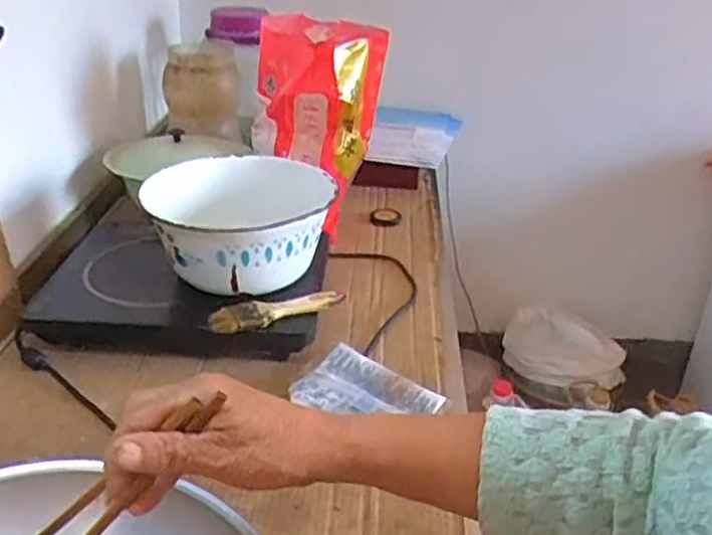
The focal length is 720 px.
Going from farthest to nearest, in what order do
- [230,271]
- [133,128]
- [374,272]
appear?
[133,128] → [374,272] → [230,271]

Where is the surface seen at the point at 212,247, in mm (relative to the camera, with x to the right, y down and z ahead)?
(-172, -23, 867)

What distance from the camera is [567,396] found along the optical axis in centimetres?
176.0

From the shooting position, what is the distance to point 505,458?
0.386m

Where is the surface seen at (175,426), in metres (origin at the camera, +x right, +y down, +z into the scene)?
(-0.097, 0.086, 0.389)

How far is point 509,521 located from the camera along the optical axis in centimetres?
40.1

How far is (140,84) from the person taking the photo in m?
1.562

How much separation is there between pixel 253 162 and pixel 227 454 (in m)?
0.705

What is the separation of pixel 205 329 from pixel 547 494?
1.859 feet

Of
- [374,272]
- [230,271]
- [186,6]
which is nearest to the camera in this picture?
[230,271]

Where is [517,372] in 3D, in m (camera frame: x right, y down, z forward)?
(0.430, 0.279, 1.924)

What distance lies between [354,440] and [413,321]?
62.3 centimetres

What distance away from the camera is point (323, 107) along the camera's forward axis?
121.7 cm

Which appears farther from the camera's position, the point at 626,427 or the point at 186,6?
the point at 186,6

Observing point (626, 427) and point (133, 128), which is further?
point (133, 128)

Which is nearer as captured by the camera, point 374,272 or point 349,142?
point 374,272

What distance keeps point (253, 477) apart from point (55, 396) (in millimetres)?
526

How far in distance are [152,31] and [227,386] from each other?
1.441 m

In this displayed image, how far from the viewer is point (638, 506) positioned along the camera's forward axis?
37.3cm

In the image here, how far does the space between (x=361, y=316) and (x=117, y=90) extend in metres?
0.742

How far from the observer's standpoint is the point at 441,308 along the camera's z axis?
1056mm

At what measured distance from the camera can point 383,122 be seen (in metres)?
1.848

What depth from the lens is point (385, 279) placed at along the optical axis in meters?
1.132
